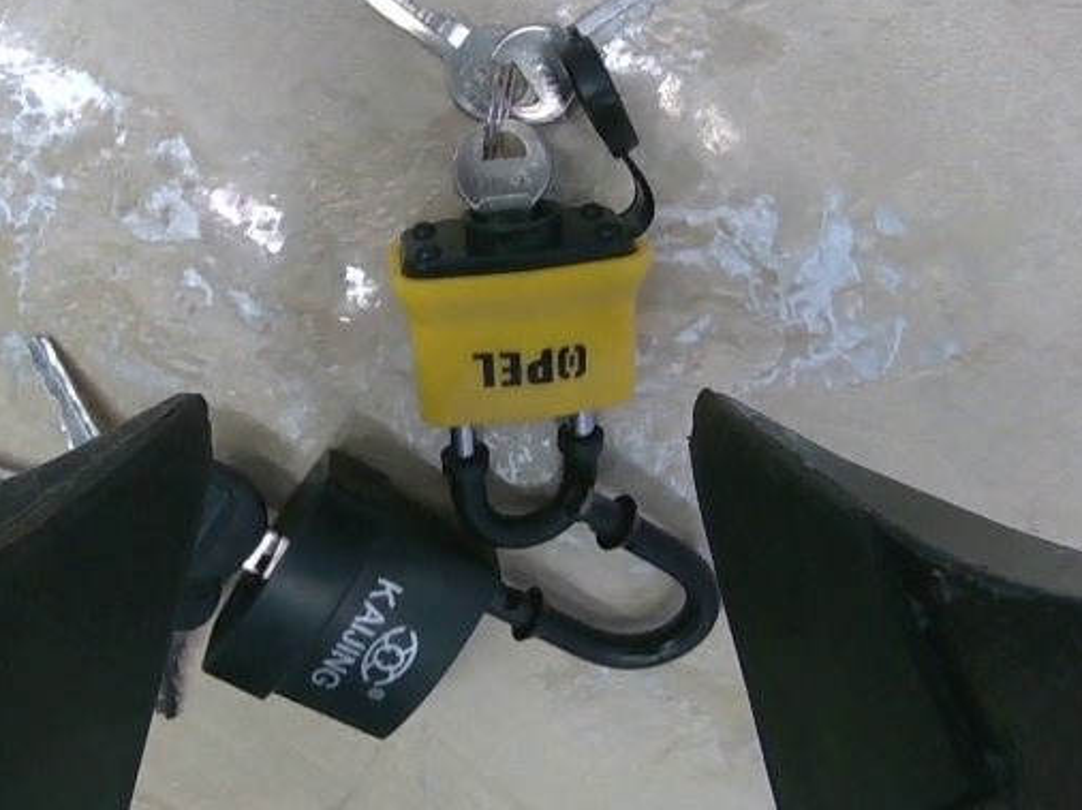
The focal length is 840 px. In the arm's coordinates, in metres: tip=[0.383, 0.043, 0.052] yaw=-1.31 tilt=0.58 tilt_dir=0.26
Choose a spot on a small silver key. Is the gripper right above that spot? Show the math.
Small silver key: at (509, 180)
Going straight down, the gripper lands at: (450, 383)
Offset right in the image: about 0.012 m
Offset up in the image: about 0.037 m
Image right, in the arm's axes = (cos(yaw), sin(yaw)) = (cos(-1.31), sin(-1.31)) = (0.258, -0.966)
Image up, in the arm's axes = (-sin(yaw), cos(yaw)) = (0.966, 0.258)
Move = offset right * image right + offset up * image up = 0.012 * (0.258, -0.966) + 0.037 * (0.966, 0.258) = (0.039, -0.002) m
New position = tip + move = (0.383, 0.043) + (0.039, -0.002) = (0.422, 0.041) m
Distance to move = sqrt(0.039^2 + (-0.002)^2) = 0.039 m
Lined up (within 0.02 m)? 0.039 >= 0.02, so no
